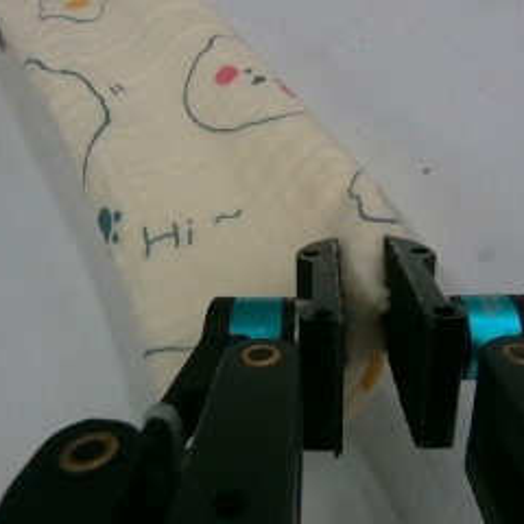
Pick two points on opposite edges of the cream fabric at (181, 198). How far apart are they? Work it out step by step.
Real size ~ 7.2 cm
Edges: (103, 234), (326, 134)
Apparent size = sqrt((326 - 103)**2 + (234 - 134)**2) = 244 px
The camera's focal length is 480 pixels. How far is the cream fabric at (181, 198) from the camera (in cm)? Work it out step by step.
Depth = focal length * real size / apparent size = 480 * 7.2 / 244 = 14.2 cm
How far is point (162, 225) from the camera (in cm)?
13.3
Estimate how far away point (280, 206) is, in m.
0.124
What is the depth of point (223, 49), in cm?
16.4
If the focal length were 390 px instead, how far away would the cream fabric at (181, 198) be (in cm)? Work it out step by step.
Depth = focal length * real size / apparent size = 390 * 7.2 / 244 = 11.5 cm
